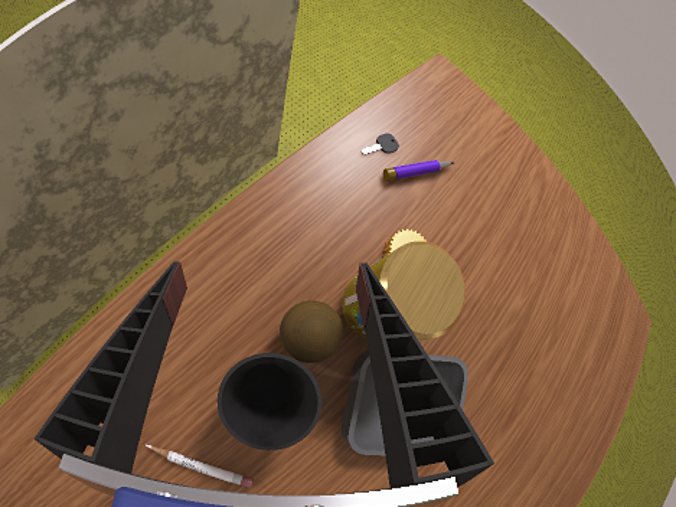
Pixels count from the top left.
Prompt: Please determine how far apart the cup seen at (270, 401) and the marker seen at (414, 169) are. Give it in centimeters. No need to be exact. Digits only.
Response: 30

Prompt: Which one is more in the foreground, the key seen at (384, 144) or the pen seen at (203, 467)?
Response: pen

Prompt: How far away from the viewer does the can seen at (415, 290) sit? Give it in centimeters. No need to be exact. Digits only.
Response: 23

